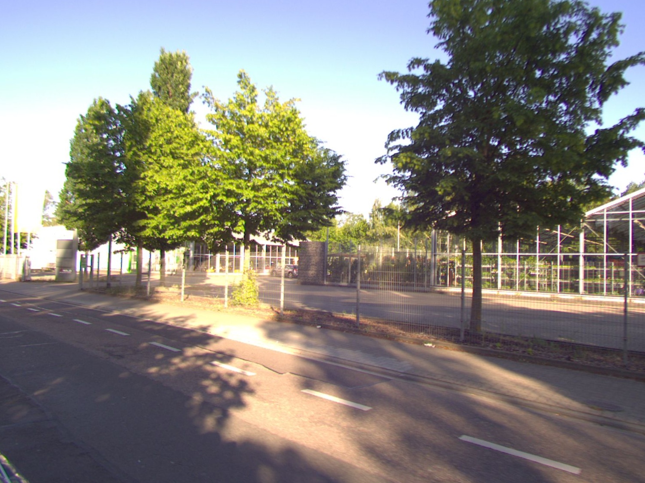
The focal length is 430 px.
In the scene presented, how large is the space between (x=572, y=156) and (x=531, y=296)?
1429 cm

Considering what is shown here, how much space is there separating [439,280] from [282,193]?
16.4 metres

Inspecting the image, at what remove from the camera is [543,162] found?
24.0 ft

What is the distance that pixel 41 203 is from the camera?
29309 millimetres

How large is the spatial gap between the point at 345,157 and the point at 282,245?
12.4 ft

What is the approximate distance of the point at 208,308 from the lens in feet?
38.0

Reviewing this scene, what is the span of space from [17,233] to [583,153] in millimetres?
41516

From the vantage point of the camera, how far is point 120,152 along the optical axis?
16.9 metres

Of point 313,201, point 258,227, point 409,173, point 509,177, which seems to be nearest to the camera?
point 509,177

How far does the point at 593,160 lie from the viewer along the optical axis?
786 centimetres

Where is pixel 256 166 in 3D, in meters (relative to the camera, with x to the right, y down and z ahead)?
(-1.99, -2.21, 13.17)

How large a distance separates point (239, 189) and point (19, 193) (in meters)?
26.8

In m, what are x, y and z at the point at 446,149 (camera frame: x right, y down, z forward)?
(2.27, -1.63, 7.77)

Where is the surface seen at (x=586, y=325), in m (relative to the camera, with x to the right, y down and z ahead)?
(6.42, 1.98, 10.22)

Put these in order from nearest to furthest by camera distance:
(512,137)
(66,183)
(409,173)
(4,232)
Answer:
1. (512,137)
2. (409,173)
3. (66,183)
4. (4,232)

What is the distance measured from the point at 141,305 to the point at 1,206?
32.3 m

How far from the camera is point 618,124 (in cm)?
732

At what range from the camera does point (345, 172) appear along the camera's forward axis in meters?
13.1

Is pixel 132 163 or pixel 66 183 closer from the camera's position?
pixel 132 163

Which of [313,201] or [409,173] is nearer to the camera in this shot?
[409,173]

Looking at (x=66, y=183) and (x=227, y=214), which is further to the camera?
(x=66, y=183)

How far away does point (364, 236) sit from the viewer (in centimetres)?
7061

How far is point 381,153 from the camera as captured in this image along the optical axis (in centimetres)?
1035
